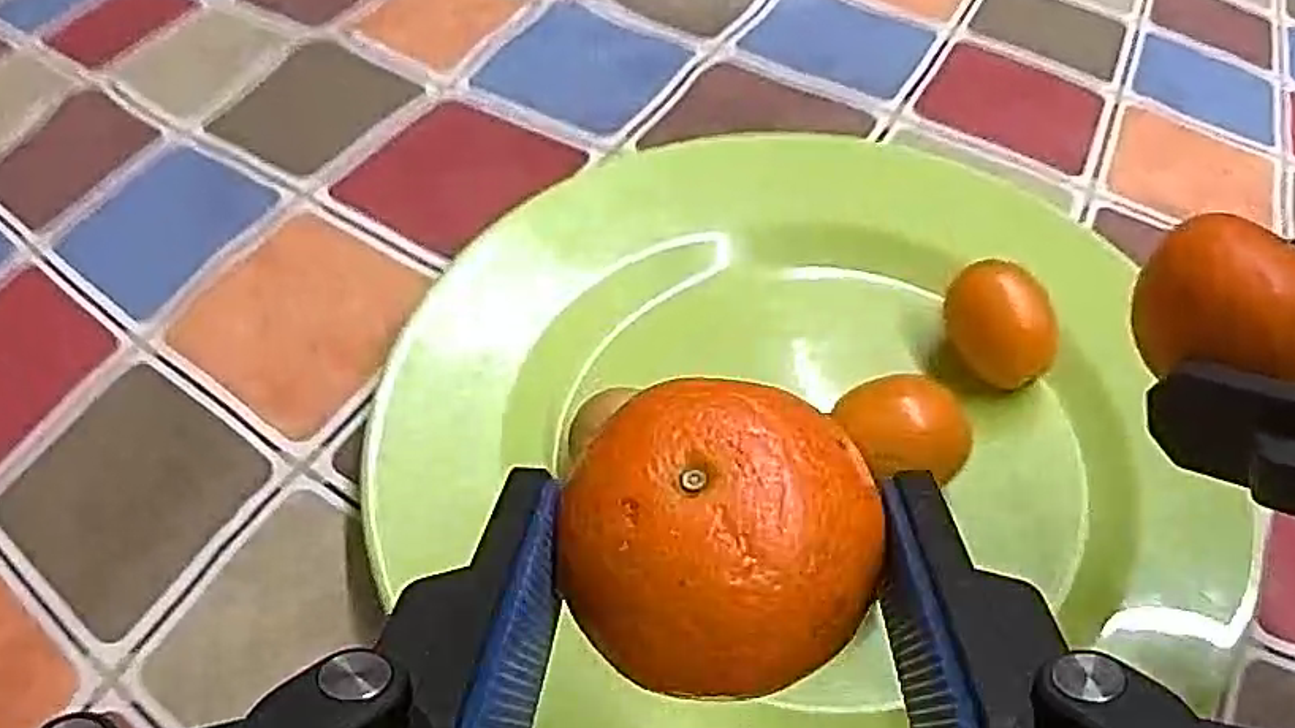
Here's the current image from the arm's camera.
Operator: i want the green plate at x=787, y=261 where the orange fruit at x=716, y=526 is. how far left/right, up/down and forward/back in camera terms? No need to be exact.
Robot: Left by 2 centimeters / down by 3 centimeters / back by 18 centimeters
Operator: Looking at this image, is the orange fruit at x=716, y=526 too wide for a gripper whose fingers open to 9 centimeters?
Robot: No
